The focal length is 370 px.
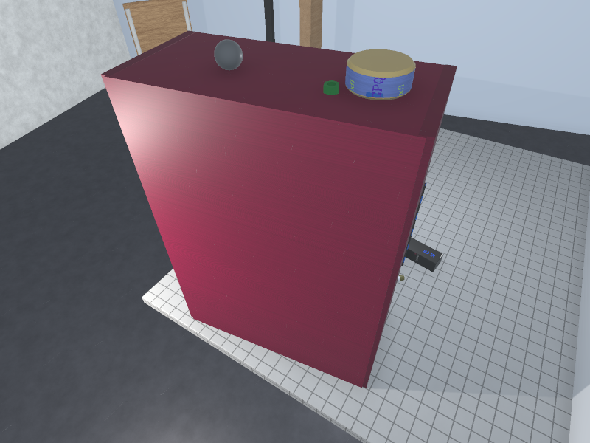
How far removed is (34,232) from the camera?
6.924 ft

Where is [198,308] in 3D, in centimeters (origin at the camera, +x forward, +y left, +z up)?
(90.7, 23.5, -21.3)

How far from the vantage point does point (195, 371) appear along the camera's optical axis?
4.945 ft

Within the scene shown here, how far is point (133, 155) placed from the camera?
0.62m

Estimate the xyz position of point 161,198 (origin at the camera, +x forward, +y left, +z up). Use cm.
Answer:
(66.5, 23.8, 4.2)

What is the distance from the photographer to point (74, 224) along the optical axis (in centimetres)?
215.4

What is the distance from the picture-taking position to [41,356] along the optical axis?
5.123 ft

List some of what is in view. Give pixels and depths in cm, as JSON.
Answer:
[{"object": "nut", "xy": [331, 87], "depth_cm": 46.5}, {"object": "ball", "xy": [228, 55], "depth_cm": 50.7}, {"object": "can", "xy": [380, 74], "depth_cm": 43.6}]

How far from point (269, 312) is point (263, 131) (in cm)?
42.7

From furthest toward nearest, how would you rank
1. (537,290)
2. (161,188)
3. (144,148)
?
(537,290)
(161,188)
(144,148)

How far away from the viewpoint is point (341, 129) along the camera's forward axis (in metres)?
0.43

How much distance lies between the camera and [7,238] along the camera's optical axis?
2.08 metres

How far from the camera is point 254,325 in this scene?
842 mm

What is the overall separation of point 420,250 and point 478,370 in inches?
13.45

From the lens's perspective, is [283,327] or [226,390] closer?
[283,327]

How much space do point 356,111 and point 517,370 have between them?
2.493ft

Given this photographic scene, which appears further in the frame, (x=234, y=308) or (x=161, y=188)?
(x=234, y=308)

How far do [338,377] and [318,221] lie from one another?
18.41 inches
